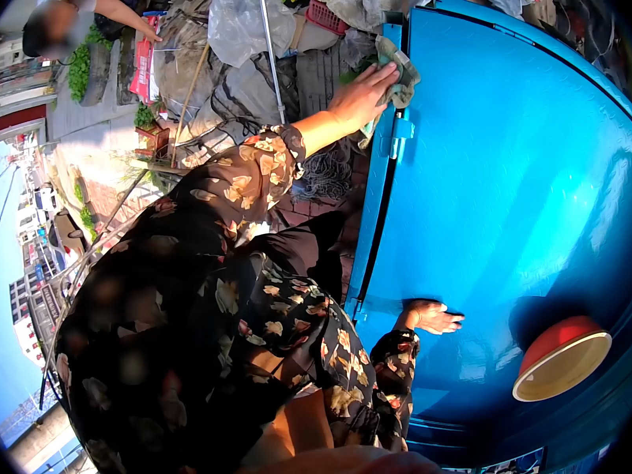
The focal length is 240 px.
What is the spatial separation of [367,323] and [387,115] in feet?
1.899

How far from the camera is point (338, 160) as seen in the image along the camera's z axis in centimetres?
109.4

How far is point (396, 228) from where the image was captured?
501 millimetres

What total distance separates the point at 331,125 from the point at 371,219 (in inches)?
9.45

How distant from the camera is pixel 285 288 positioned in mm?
302

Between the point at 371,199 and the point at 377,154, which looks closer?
the point at 377,154

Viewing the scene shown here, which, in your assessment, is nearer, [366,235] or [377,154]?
[377,154]

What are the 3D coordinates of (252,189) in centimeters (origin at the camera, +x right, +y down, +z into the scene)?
(-8.8, -6.6, 32.6)

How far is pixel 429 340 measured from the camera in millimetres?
633

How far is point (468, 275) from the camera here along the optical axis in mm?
477

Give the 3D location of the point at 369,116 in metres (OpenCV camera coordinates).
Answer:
(0.093, -0.206, 0.376)

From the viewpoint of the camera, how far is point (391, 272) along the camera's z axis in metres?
0.572

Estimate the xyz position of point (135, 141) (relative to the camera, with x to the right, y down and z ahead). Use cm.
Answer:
(-141.5, -74.3, 141.4)

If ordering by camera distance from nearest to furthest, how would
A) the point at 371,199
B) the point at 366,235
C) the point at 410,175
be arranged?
the point at 410,175 → the point at 371,199 → the point at 366,235

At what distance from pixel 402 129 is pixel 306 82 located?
68.8 centimetres

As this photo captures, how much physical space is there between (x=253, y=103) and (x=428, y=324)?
41.16 inches

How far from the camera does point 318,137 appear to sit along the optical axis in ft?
1.198

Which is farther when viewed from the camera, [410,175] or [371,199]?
[371,199]

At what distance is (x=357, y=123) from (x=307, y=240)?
0.408m

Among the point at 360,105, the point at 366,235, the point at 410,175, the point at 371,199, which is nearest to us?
the point at 360,105

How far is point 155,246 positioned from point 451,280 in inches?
22.43

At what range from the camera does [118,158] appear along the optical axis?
142.3cm

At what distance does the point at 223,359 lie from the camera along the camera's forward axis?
12.9cm
